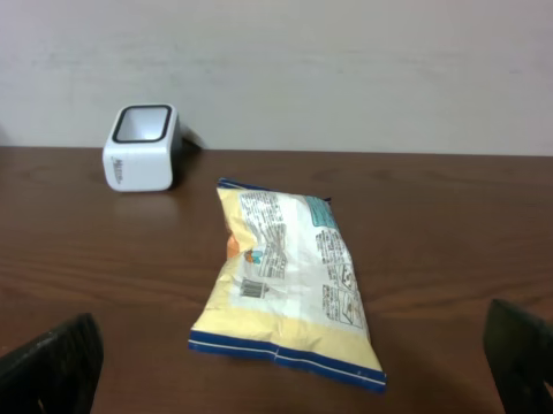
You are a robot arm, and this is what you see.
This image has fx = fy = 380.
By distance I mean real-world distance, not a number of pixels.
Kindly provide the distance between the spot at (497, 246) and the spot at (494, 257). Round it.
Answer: 2 cm
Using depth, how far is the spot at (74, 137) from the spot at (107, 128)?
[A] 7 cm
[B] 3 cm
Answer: A
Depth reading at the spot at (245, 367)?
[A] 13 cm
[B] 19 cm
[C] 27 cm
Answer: C
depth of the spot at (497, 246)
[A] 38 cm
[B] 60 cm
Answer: A
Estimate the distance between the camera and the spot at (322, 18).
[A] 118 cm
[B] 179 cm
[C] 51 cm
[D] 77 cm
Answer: C
